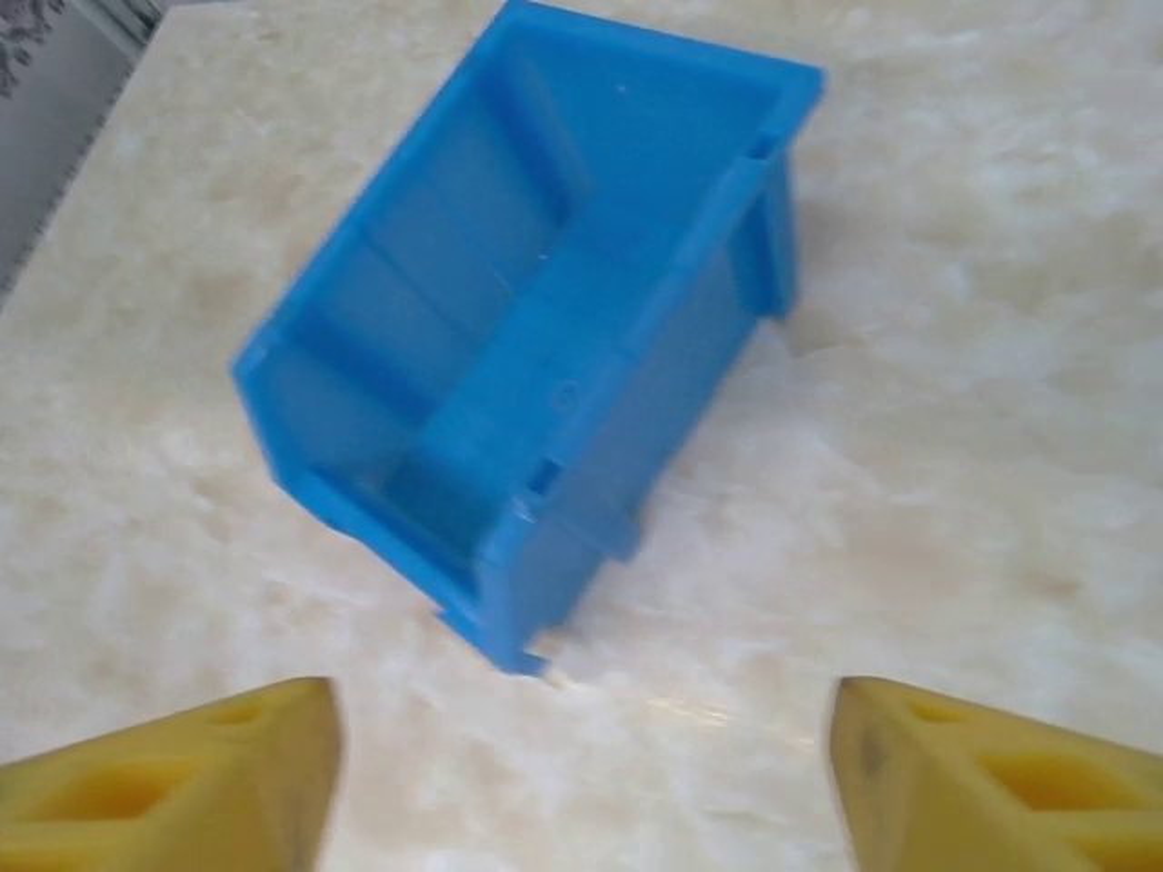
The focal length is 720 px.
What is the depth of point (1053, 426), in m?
0.29
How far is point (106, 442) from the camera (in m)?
0.47
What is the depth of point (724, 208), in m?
0.24
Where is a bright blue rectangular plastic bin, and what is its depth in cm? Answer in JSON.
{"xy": [475, 382], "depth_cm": 38.6}
